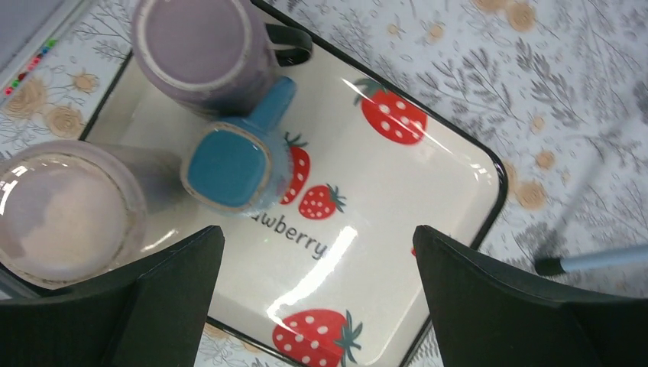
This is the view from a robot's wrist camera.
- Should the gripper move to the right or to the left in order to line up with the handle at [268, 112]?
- left
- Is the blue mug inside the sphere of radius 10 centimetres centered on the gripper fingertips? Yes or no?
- yes
